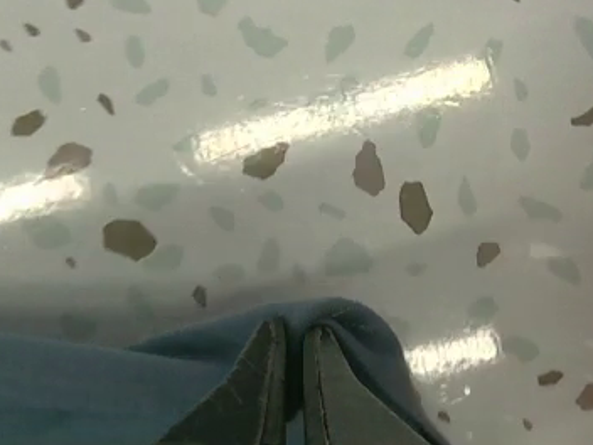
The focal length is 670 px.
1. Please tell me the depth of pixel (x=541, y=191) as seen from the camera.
Roughly 25.8cm
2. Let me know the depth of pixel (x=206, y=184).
Roughly 25.8cm
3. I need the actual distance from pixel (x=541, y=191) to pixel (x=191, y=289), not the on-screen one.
Roughly 14.2cm
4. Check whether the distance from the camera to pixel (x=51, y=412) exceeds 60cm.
No
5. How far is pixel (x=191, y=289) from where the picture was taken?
Roughly 26.1cm
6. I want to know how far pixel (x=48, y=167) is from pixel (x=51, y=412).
Roughly 9.3cm
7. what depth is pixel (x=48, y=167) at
Roughly 25.8cm
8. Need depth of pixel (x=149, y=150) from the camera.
Roughly 25.7cm
